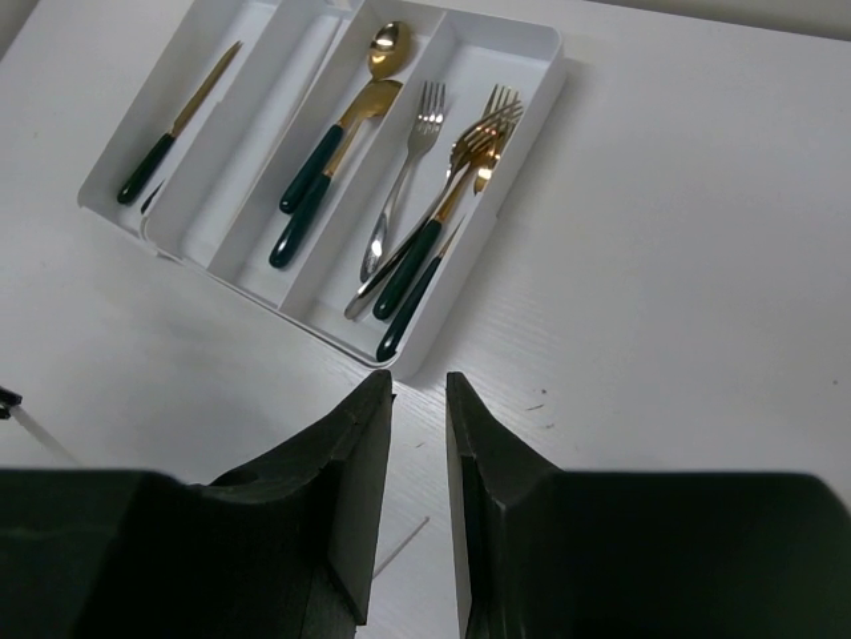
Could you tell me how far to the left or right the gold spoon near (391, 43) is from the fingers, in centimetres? Left by 3.4 centimetres.
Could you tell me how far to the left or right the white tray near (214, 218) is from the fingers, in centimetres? Left by 19.2 centimetres.
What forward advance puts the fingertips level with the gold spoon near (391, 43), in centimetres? 36.0 centimetres.
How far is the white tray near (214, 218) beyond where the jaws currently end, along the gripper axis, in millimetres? 276 millimetres.
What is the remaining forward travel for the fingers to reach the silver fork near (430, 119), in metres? 0.295 metres.
